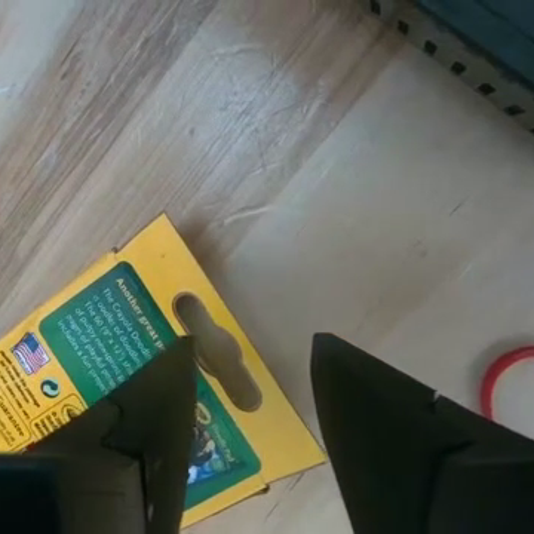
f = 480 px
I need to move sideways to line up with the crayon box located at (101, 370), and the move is 40 mm left.
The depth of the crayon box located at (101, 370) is 128 mm.
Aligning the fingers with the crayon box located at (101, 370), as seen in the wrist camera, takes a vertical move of 13 mm down.
